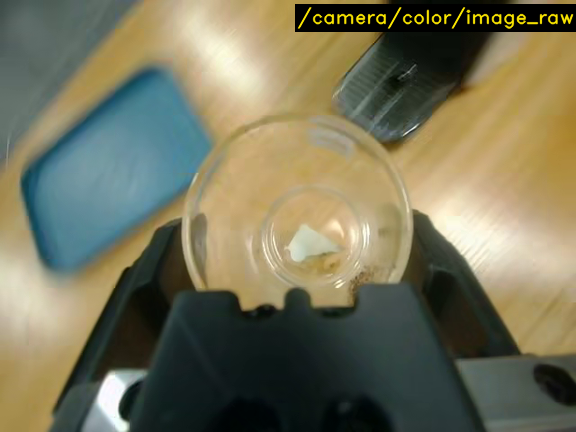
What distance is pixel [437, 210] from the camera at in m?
approx. 0.233 m

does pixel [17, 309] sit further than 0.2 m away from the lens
yep

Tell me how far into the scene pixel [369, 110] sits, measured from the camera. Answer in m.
approx. 0.236 m

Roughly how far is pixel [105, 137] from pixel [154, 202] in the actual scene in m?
approx. 0.116 m

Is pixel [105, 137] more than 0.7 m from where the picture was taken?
nope

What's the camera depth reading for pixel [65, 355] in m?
approx. 0.287 m

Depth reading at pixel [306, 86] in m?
approx. 0.279 m

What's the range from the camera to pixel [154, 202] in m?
approx. 0.292 m

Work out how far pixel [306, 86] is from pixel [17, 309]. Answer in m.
approx. 0.426 m

